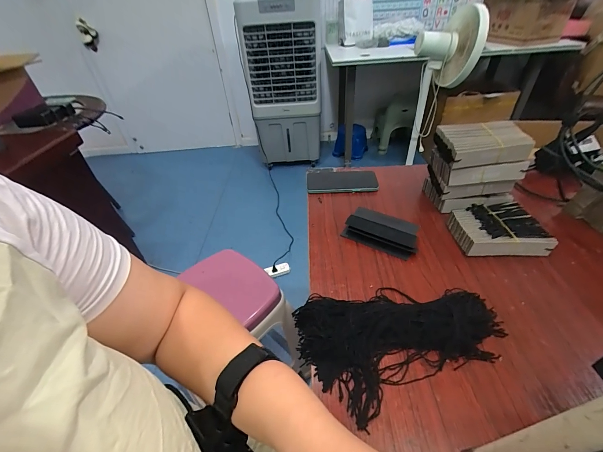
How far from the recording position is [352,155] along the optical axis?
2173 millimetres

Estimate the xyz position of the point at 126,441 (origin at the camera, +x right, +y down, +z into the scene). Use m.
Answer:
(-0.095, 0.117, 0.151)

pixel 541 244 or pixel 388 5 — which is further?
pixel 388 5

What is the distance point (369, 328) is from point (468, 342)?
0.122 m

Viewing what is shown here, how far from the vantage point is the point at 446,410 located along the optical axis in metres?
0.306

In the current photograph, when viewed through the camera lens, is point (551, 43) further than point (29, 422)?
Yes

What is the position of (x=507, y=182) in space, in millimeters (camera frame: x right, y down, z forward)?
(375, -79, 508)

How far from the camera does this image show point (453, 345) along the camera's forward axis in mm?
349

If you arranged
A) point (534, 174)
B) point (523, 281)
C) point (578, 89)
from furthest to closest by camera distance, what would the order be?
point (578, 89)
point (534, 174)
point (523, 281)

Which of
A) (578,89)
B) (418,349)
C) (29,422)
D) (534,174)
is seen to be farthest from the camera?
(578,89)

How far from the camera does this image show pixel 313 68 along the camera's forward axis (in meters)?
1.670

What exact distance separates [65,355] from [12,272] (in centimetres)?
5.2

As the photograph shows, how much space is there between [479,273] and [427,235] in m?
0.104

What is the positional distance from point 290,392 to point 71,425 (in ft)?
0.458

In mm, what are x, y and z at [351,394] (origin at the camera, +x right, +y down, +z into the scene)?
(58, 196, 323)

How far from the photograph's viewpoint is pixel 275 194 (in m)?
1.846

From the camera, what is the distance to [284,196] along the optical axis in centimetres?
173.7

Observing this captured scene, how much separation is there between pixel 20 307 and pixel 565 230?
0.714 metres

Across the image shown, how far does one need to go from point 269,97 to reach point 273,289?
5.199ft

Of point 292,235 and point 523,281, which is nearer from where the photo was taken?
point 523,281

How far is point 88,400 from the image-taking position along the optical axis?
5.78 inches

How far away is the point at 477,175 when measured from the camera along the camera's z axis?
1.620 ft

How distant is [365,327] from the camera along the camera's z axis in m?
0.363
